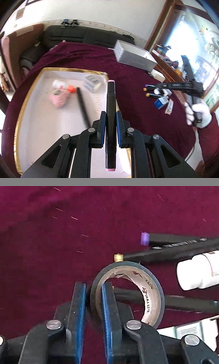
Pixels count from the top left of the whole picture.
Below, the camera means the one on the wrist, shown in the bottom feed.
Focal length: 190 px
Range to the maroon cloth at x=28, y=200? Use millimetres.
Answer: 255
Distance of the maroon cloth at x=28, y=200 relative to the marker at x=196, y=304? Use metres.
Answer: 0.271
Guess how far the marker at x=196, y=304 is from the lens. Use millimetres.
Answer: 181
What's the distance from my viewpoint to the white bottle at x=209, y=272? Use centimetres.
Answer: 17.1
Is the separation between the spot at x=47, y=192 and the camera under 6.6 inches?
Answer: No
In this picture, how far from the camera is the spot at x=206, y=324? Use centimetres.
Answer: 15.4
